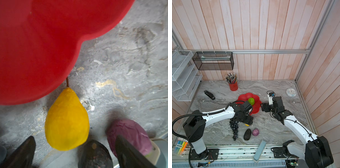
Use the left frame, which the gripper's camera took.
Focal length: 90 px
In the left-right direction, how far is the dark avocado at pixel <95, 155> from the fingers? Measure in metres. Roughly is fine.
0.03 metres to the right or so.
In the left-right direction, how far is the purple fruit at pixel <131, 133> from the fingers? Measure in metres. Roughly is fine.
0.08 metres to the right or so.
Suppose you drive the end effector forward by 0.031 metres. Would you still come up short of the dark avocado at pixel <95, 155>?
No
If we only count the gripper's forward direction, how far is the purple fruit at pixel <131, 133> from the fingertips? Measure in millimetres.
Estimated 26 millimetres.
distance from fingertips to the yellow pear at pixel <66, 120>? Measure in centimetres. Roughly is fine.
Around 2 centimetres to the yellow pear at pixel <66, 120>.
